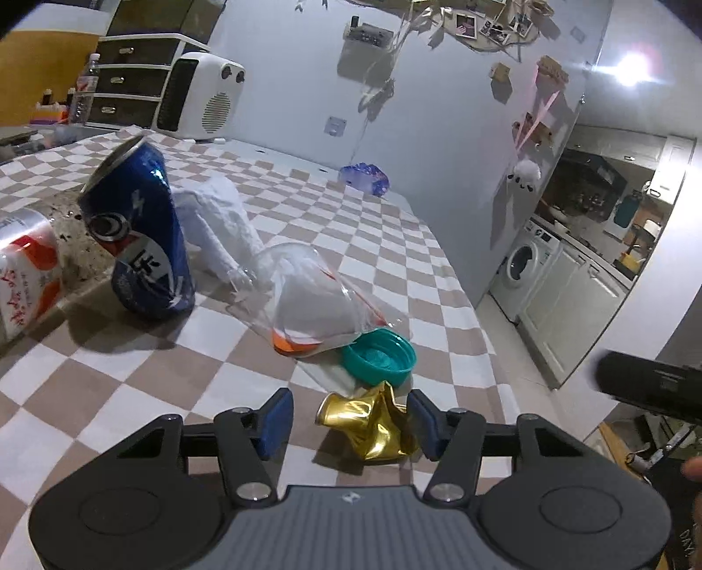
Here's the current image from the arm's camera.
Ranking the dented blue can at (136, 233) and the white heater at (200, 97) by depth, the farther comes out as the white heater.
As for the crumpled gold foil wrapper at (372, 428) and the purple packet at (364, 176), the farther away is the purple packet.
The distance from the camera to the checkered tablecloth at (110, 386) is 12.7 cm.
The range from the camera to point (104, 204) is 11.9 cm.
